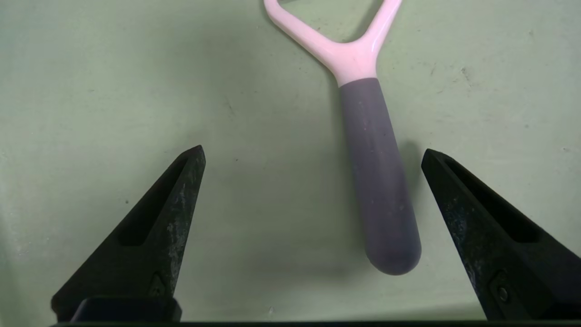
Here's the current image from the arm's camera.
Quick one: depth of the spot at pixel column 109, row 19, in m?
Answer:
I'd say 0.154m.
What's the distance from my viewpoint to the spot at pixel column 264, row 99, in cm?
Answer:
The spot at pixel column 264, row 99 sits about 14.5cm away.
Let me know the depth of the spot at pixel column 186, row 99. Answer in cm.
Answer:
Roughly 15.1cm from the viewpoint.
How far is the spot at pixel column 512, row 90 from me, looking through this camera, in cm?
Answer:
Maybe 12.8cm.
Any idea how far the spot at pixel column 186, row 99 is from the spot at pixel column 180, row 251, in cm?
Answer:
8.7cm or so.
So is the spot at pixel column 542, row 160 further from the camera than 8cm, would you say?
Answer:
yes
